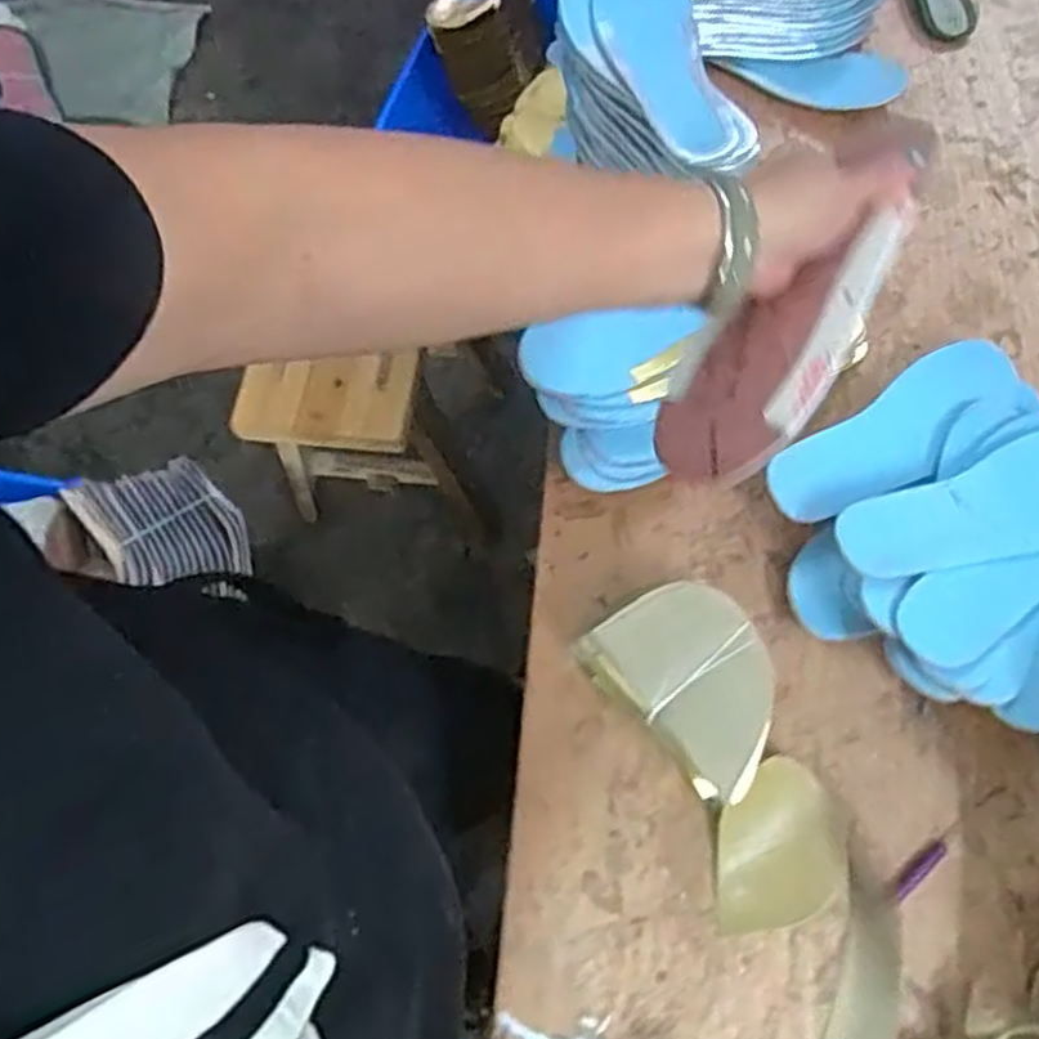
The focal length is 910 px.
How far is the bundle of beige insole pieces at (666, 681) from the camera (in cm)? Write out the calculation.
Endpoints: (599, 622), (749, 788)
Actual size ~ 15.7 cm
Size in the image = sqrt((749 - 599)**2 + (788 - 622)**2) = 224 px
Depth = focal length * actual size / size in the image = 910 * 15.7 / 224 = 63.8 cm
